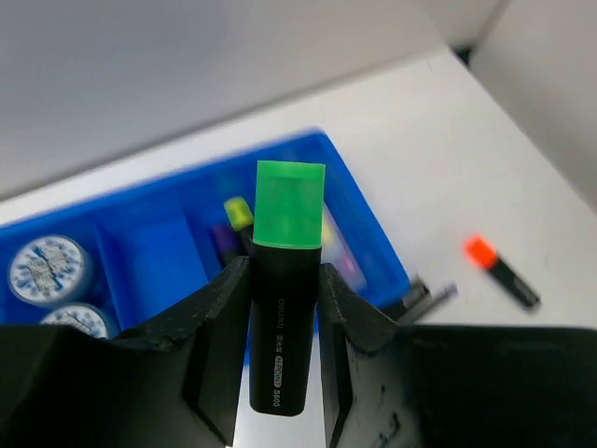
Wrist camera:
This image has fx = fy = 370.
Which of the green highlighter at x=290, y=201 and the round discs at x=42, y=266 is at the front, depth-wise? The green highlighter
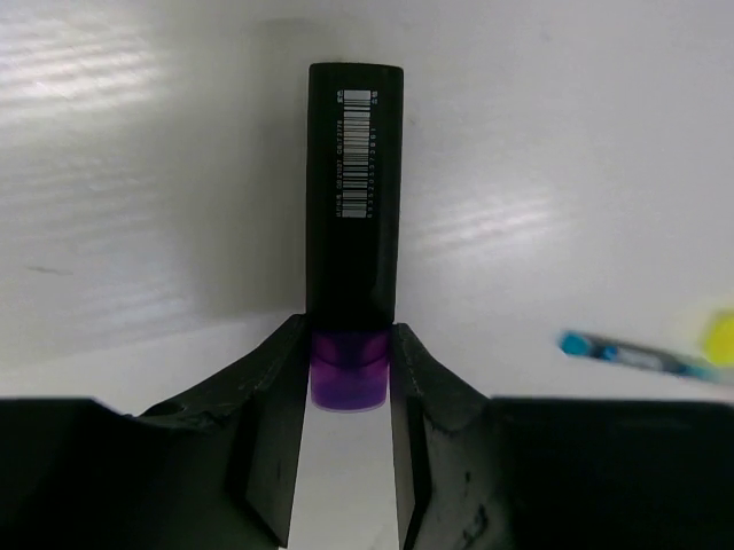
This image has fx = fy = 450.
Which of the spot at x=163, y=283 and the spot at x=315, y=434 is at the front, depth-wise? The spot at x=163, y=283
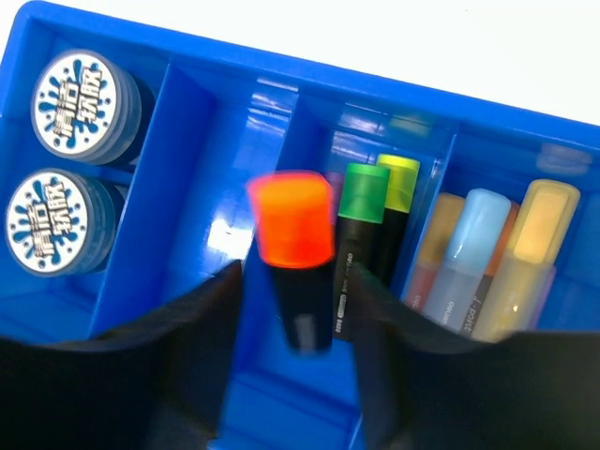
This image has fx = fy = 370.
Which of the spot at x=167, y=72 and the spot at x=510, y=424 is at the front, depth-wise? The spot at x=510, y=424
